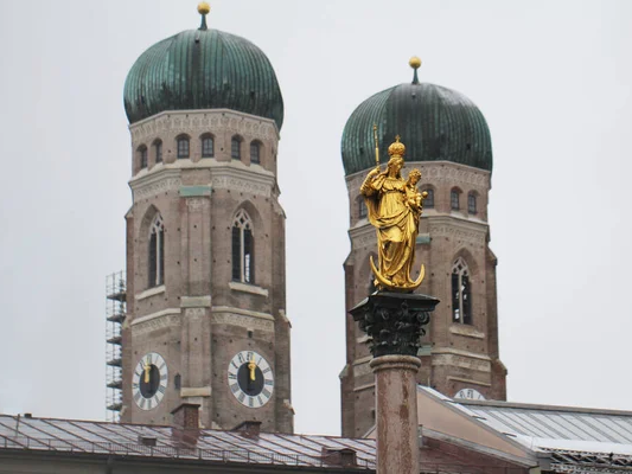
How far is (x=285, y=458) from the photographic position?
241ft

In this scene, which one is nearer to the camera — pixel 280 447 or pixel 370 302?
pixel 370 302

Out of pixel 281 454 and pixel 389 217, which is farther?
pixel 281 454

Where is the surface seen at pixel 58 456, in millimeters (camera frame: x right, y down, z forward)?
(-7323, 6260, 68109)

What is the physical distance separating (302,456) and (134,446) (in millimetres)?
5649

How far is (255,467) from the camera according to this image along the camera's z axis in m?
71.2

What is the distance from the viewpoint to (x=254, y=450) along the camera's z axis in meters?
73.6

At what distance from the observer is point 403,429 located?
4130cm

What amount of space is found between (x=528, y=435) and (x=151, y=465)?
1493cm

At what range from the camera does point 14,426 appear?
238 feet

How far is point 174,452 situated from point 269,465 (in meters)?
2.86

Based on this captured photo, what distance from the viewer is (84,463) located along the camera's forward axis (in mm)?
68542

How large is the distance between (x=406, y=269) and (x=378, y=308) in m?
0.84

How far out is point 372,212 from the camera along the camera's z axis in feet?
140

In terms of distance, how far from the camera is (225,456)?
71.9 meters

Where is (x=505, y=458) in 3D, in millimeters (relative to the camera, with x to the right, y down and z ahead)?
(6044, 7045, 76152)

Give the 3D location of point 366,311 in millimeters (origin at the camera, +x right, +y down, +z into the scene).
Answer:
(897, 1303, 42058)

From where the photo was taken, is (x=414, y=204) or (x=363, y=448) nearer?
(x=414, y=204)

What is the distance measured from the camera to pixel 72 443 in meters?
69.9

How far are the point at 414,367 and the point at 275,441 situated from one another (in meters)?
36.1

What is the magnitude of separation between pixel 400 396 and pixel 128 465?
29.1m
